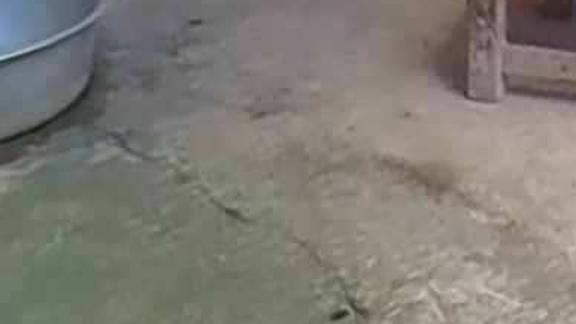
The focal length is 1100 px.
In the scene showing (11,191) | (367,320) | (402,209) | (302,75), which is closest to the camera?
(367,320)

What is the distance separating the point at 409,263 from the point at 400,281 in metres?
0.027

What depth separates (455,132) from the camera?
1227 millimetres

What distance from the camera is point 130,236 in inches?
43.65

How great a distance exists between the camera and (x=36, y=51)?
123.9 cm

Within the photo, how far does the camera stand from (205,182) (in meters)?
1.178

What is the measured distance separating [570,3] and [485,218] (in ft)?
1.532

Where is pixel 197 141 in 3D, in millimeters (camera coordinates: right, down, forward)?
(-103, -24, 1260)

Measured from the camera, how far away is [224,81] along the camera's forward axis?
142.5 cm

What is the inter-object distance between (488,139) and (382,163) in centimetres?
12.1

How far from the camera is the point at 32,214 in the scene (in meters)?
1.164

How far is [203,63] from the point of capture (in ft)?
4.804

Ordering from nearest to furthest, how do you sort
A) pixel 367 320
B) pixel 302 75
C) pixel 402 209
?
pixel 367 320
pixel 402 209
pixel 302 75

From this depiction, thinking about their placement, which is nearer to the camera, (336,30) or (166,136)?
(166,136)

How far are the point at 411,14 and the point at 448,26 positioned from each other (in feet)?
0.207

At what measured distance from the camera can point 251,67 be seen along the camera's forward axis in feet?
4.747

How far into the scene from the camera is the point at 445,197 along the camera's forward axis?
43.55 inches

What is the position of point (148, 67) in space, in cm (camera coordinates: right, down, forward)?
(-18.3, -12.4, 145.0)

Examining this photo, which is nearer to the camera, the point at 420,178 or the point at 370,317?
the point at 370,317

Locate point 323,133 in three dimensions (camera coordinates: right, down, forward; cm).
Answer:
(4.0, -3.2, 124.6)

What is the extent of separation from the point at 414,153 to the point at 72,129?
415 millimetres

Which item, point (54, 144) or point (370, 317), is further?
point (54, 144)

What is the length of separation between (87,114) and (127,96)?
0.060 meters
